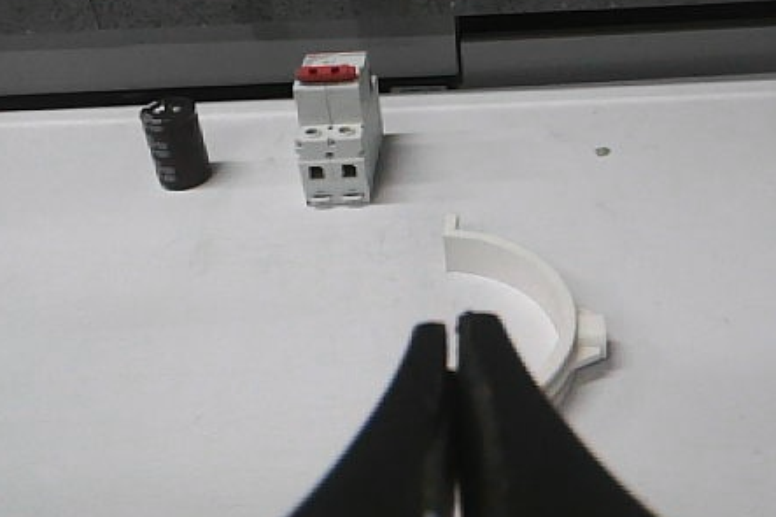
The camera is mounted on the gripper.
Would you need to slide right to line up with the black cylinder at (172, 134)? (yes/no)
No

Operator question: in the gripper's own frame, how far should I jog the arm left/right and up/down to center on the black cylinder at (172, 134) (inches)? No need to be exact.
The gripper should go 6 in left and 3 in down.

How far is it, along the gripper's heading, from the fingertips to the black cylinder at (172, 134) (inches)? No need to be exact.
About 14 in along the axis.

